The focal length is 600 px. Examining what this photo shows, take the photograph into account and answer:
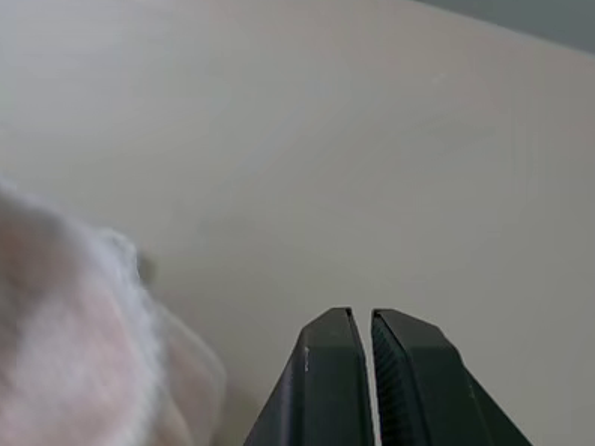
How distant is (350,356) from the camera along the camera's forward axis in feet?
0.249

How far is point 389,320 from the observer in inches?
3.45

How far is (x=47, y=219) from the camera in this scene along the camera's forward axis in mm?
158

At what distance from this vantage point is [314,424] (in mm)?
65

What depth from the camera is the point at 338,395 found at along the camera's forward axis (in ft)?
0.228

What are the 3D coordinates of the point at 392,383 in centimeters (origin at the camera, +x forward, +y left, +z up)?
(7.7, -1.3, -2.1)

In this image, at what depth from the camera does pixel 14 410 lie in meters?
0.136

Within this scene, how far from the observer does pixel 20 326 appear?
152mm

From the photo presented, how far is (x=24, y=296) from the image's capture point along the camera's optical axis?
0.505 ft

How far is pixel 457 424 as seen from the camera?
6.6cm
